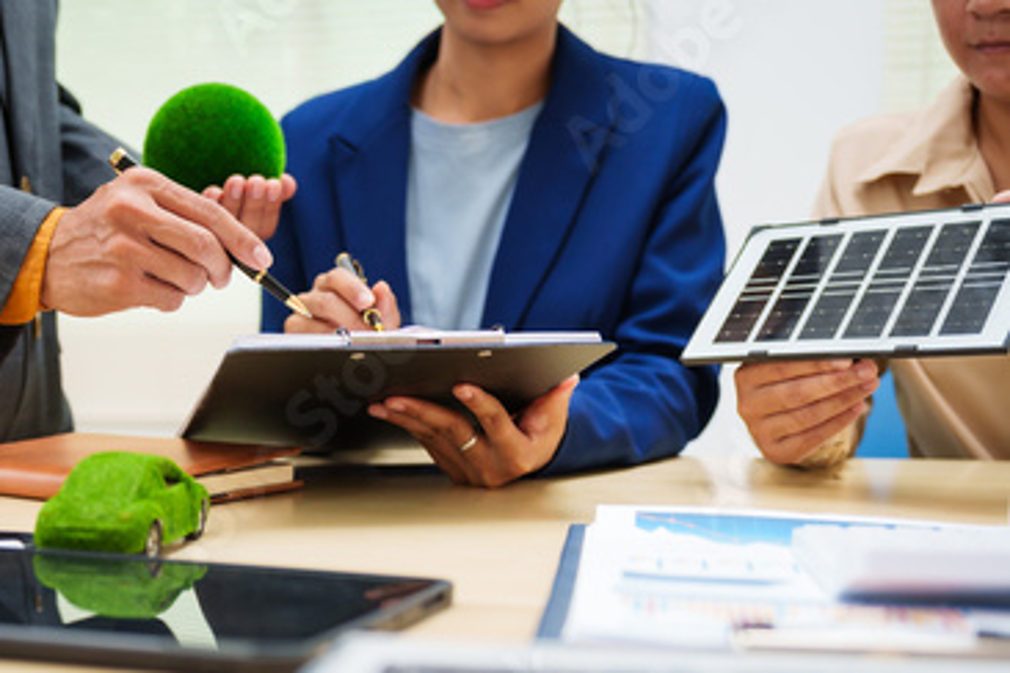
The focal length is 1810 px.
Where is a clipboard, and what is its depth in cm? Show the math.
Pixel: (371, 373)
Edges: (194, 412), (614, 346)
Size in the image = sqrt((614 - 194)^2 + (412 - 346)^2) = 425 px
Actual size ≈ 22.8 cm
Depth = focal length * actual size / size in the image = 1810 * 22.8 / 425 = 97.1 cm
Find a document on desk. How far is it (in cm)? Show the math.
Pixel: (735, 588)
Edges: (558, 583), (983, 621)
Size in the image = sqrt((983 - 558)^2 + (621 - 583)^2) = 427 px
Actual size ≈ 17.4 cm
Depth = focal length * actual size / size in the image = 1810 * 17.4 / 427 = 73.8 cm
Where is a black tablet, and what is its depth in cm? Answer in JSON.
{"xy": [114, 608], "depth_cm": 70.4}
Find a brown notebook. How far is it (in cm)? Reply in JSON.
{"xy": [73, 448], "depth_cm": 109.0}
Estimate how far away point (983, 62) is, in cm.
128.3
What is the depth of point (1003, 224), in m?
1.022
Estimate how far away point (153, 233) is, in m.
1.004
